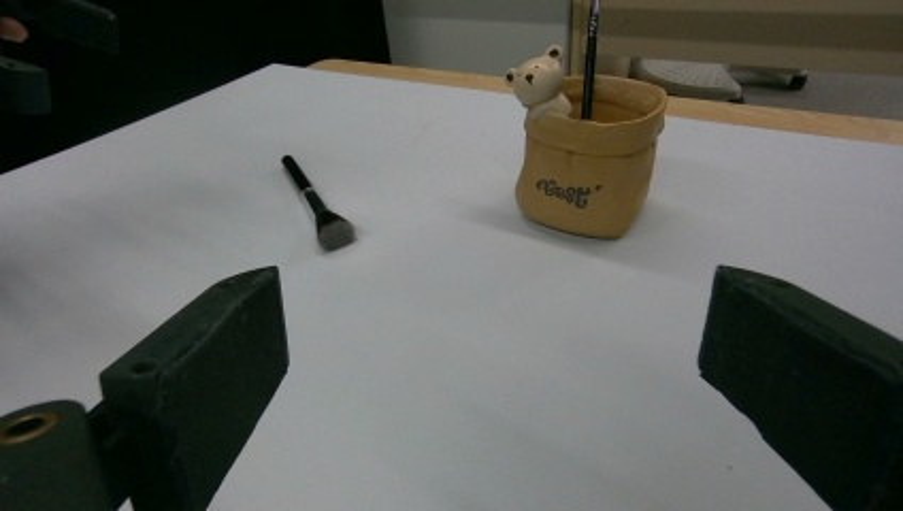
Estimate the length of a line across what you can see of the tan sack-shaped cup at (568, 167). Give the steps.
Physical size ~ 9.2 cm
Endpoints: (554, 228), (589, 80)
Apparent size = sqrt((589 - 554)**2 + (228 - 80)**2) = 152 px
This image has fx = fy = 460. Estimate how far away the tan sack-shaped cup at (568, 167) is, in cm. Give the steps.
Depth = focal length * physical size / apparent size = 460 * 9.2 / 152 = 27.8 cm
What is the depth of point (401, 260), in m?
0.292
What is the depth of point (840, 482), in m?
0.068
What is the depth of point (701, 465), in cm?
17.5
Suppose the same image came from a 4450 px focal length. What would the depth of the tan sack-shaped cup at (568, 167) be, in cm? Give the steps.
Depth = focal length * physical size / apparent size = 4450 * 9.2 / 152 = 269.3 cm
